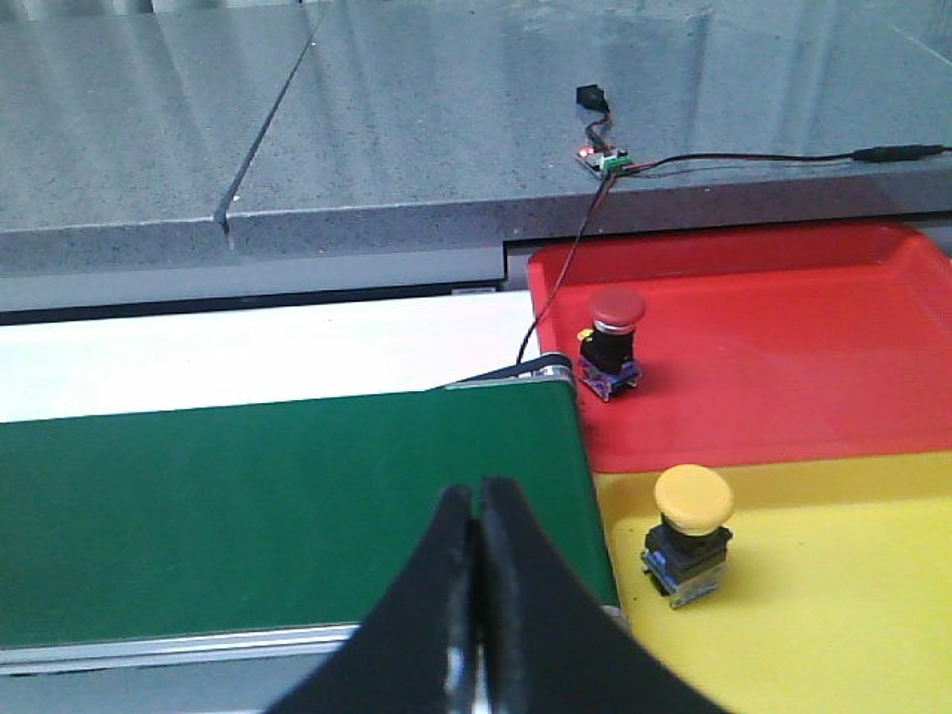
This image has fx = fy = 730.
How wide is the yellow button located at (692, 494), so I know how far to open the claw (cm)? 3.6 cm.
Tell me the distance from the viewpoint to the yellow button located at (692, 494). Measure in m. 0.361 m.
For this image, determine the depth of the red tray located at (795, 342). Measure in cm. 55.3 cm.
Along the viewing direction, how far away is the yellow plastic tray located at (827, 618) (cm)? 38.4 cm.
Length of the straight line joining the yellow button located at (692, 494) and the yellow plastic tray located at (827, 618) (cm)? 10.5 cm.
